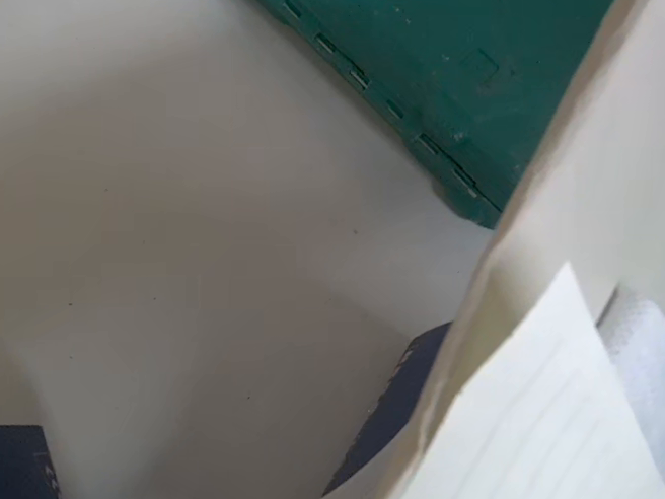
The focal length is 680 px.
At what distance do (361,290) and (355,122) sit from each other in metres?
0.09

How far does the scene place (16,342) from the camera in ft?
1.01

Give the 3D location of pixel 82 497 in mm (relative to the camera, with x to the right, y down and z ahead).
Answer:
(-103, 98, 287)

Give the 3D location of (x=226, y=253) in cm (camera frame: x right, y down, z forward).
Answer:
(-5.0, 0.3, 33.8)

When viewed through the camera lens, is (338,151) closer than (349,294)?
No

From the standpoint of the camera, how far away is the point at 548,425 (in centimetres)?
10.8

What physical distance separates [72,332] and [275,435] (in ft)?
0.33

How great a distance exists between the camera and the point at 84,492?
28.7 centimetres

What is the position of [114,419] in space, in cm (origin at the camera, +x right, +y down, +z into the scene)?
(-9.4, 7.0, 30.1)

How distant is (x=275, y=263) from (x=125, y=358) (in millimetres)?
81

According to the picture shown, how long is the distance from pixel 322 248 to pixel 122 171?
0.10 meters

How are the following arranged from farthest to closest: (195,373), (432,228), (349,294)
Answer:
1. (432,228)
2. (349,294)
3. (195,373)

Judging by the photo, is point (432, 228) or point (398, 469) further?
point (432, 228)

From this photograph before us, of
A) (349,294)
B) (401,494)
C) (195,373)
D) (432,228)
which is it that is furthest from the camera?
(432,228)

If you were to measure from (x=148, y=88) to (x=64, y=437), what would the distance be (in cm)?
16.8

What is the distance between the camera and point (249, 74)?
1.240 ft

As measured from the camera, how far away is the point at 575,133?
10.8 cm

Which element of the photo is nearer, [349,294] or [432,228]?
[349,294]

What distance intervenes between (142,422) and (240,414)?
0.139 ft

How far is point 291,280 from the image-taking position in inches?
13.34

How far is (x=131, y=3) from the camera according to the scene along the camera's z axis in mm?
381

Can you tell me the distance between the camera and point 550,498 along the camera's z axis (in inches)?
4.31

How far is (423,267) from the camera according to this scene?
354 millimetres
